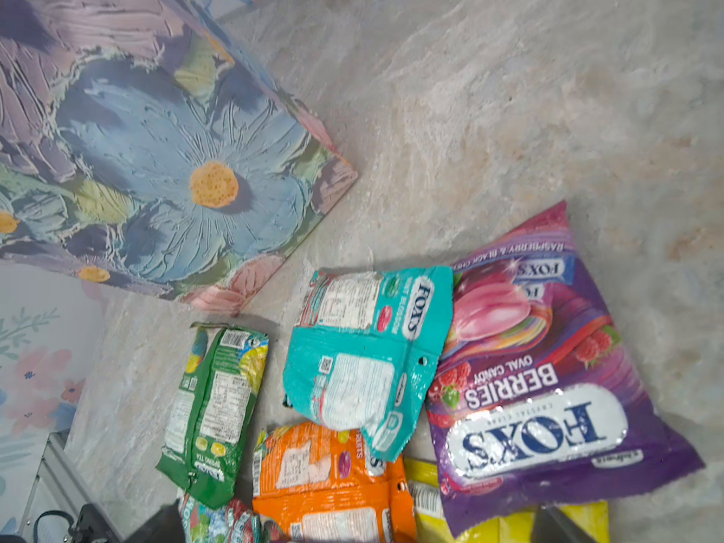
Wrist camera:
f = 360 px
<question>In this shot, which object is farther from the gripper's fingertips, the orange pouch at (331, 493) or the bag at (205, 437)?</question>
<answer>The bag</answer>
<question>Would the gripper's fingertips need to travel more than 100 millimeters in a straight line to reach the teal pouch at (367, 340)?</question>
<answer>Yep</answer>
<question>Hey, can you tell me whether the bag at (205, 437) is closer to the camera or farther from it than the purple pouch at (548, 430)?</question>
<answer>Farther</answer>
<question>Are the gripper's fingertips right or left of the purple pouch at (548, 430) from this viewpoint?</question>
<answer>Left</answer>
<question>To get to the teal pouch at (367, 340), what vertical direction in the photo does the purple pouch at (548, 430) need to move in?</question>
<answer>Up</answer>
